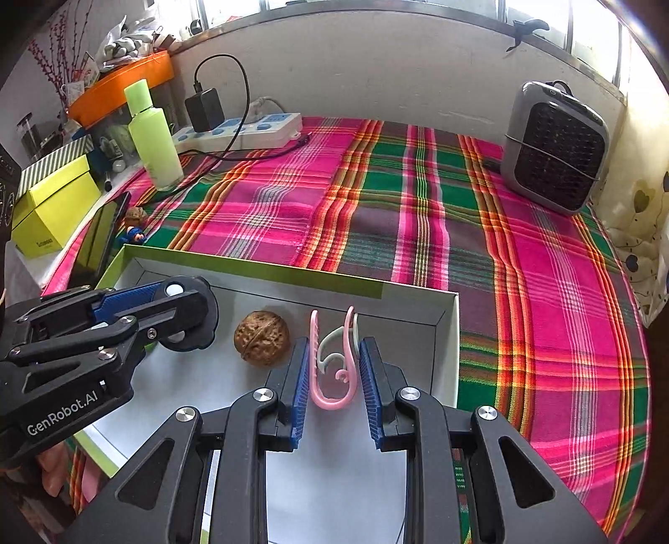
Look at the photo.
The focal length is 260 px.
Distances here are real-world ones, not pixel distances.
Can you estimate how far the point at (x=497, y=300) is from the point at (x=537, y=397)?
7.2 centimetres
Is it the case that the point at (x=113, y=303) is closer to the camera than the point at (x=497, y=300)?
Yes
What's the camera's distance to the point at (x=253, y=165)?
26.8 centimetres
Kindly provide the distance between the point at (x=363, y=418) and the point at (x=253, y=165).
27.6 centimetres
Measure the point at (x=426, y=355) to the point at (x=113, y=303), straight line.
17.6 centimetres
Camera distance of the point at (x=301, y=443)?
11.0 centimetres
